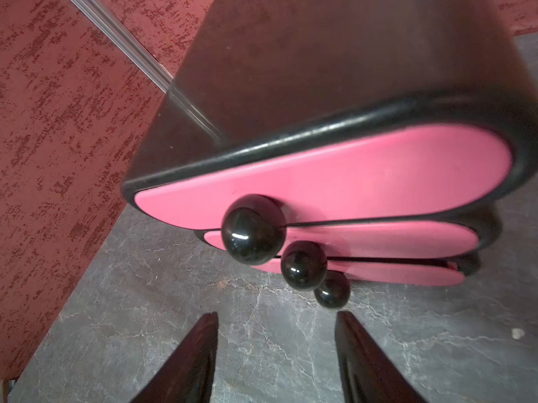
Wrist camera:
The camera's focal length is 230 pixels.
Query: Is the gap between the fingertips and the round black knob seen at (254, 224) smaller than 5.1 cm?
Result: yes
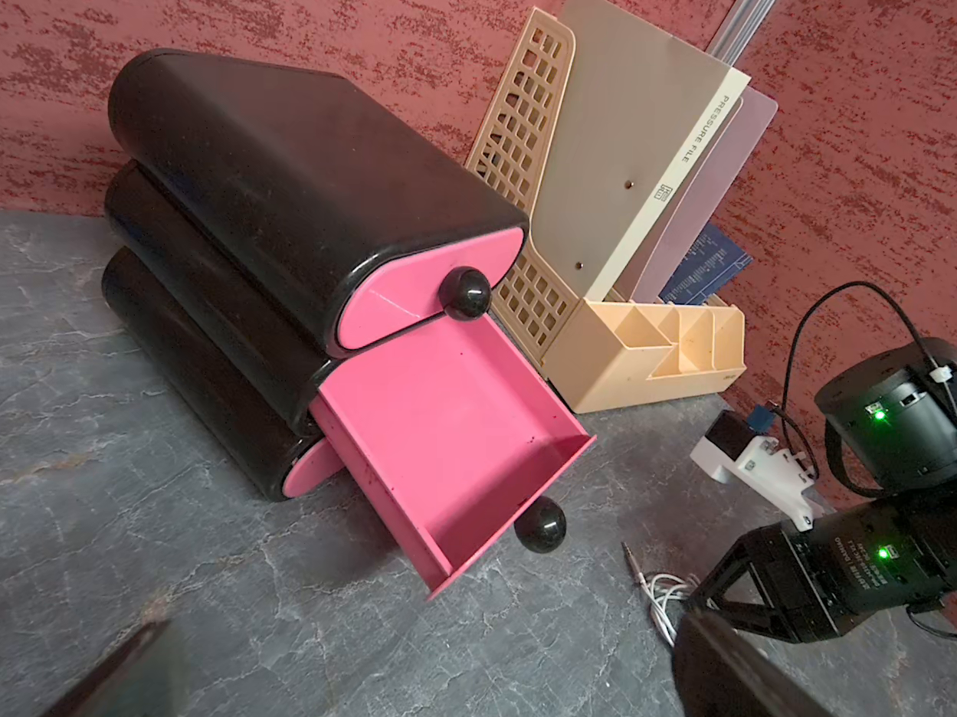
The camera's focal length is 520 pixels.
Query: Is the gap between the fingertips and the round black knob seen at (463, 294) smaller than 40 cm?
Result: yes
